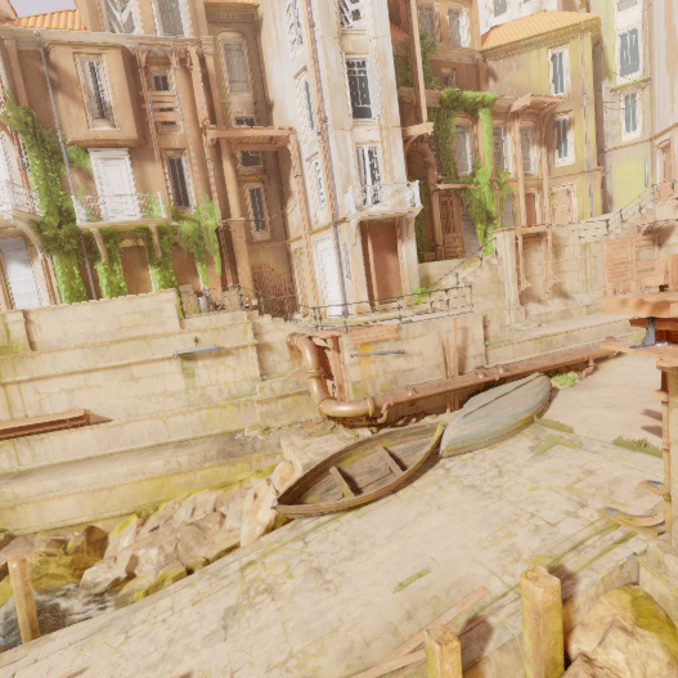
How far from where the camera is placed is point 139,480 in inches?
527

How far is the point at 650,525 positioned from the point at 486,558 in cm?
292

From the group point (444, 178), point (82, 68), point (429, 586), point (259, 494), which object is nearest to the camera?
point (429, 586)

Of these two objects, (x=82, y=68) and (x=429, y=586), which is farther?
(x=82, y=68)

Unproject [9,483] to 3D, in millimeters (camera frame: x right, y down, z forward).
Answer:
(-11049, 4847, 13258)

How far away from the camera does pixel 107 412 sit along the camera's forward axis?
589 inches

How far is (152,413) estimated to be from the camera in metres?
15.2

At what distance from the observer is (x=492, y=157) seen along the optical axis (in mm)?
24923

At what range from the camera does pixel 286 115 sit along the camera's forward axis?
72.1 ft

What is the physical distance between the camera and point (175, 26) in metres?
20.4

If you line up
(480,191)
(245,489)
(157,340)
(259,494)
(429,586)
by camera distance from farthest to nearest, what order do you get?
(480,191) > (157,340) > (245,489) > (259,494) > (429,586)

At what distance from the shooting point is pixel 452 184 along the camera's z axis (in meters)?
22.2

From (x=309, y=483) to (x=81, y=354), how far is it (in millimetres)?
9779

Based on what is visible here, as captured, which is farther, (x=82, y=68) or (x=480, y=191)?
(x=480, y=191)

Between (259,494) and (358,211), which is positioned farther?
(358,211)

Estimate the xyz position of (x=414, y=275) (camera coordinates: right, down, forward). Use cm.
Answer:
(364, -300, 2021)

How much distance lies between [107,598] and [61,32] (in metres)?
22.3

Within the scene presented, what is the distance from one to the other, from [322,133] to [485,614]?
18.9m

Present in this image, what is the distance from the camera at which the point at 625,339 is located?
17.7 meters

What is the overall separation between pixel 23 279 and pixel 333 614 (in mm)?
19681

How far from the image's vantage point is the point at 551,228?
65.0 ft

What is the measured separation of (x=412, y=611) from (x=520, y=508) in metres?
3.46

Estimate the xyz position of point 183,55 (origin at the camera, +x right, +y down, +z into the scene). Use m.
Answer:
(-7.50, -13.53, 20.15)
